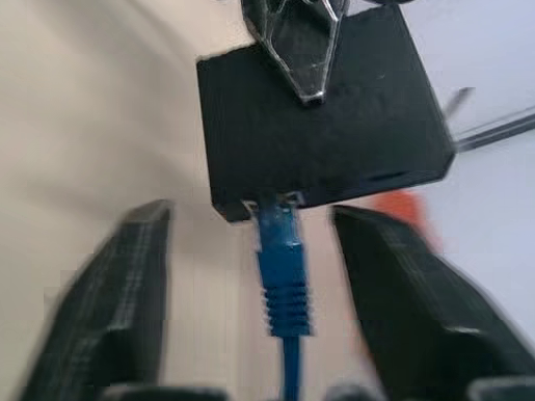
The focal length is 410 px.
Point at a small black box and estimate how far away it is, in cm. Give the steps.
Pixel: (377, 138)
Edge pixels: (206, 144), (430, 88)
Size in the image = √((430 − 206)² + (144 − 88)²) = 231 px
True size ≈ 5.9 cm
Depth = focal length × true size / size in the image = 410 × 5.9 / 231 = 10.5 cm
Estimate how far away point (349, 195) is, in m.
0.106
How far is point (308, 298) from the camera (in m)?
0.088
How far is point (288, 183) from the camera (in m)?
0.105
